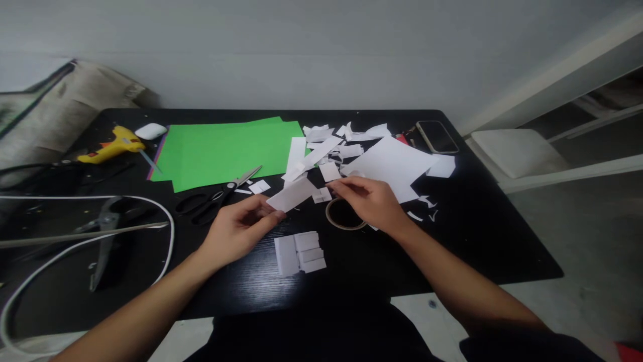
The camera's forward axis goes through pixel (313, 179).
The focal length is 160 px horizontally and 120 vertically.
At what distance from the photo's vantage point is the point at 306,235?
288 mm

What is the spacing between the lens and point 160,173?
1.130 ft

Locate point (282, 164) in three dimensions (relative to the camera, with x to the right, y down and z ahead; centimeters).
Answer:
(-7.3, -4.7, 37.5)

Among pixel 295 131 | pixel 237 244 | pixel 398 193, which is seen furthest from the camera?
pixel 295 131

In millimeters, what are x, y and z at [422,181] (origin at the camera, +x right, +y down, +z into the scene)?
(269, 5, 396)

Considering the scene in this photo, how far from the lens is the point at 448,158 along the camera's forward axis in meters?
0.383

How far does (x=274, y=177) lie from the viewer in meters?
0.359

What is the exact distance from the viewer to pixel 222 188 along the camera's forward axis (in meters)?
0.329

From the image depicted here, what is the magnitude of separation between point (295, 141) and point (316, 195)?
195 mm

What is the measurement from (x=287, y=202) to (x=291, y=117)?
641 mm

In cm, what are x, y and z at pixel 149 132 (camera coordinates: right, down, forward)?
(-39.0, -14.8, 37.9)

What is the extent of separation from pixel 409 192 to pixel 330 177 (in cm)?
18.7

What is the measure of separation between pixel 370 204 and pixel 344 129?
308mm

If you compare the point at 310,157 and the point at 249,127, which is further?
the point at 249,127

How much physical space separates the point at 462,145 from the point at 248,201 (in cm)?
57.3

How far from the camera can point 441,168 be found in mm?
385

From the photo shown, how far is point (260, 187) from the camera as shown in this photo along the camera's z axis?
0.341 m

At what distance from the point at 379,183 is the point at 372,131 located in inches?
11.06

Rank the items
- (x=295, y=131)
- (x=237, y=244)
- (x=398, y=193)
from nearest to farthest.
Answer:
1. (x=237, y=244)
2. (x=398, y=193)
3. (x=295, y=131)

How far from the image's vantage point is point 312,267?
26.8 cm

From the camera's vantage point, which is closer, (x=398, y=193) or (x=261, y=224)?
(x=261, y=224)

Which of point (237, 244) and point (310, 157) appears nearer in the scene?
point (237, 244)

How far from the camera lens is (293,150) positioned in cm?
40.0
